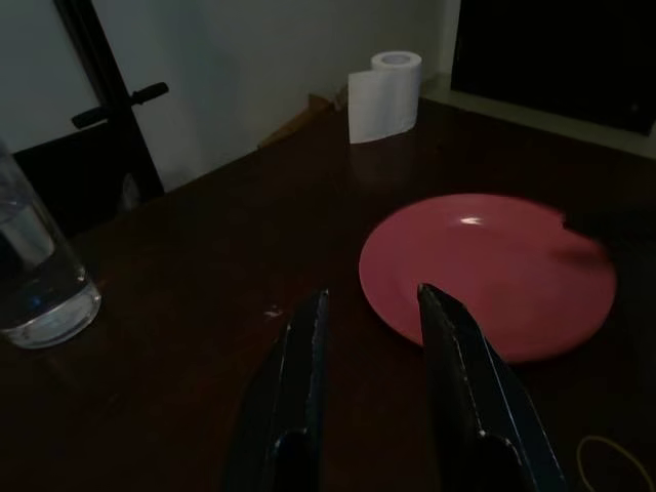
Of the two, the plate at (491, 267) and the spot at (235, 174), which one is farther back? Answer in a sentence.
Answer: Comparing the plate at (491, 267) with the spot at (235, 174), the object at greater depth is the spot at (235, 174).
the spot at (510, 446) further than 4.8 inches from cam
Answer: no
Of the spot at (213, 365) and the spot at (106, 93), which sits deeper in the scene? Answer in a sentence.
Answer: Seen from the camera, of the spot at (213, 365) and the spot at (106, 93) the further one is the spot at (106, 93).
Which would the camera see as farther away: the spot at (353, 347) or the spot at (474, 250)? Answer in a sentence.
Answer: Of the pair the spot at (353, 347) and the spot at (474, 250), the one farther out is the spot at (474, 250).
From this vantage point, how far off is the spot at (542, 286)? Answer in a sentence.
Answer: The range from the camera to the spot at (542, 286) is 14.3 inches.
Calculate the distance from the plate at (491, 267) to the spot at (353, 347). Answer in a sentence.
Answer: Taking depth into account, the plate at (491, 267) and the spot at (353, 347) are 6.1 inches apart.
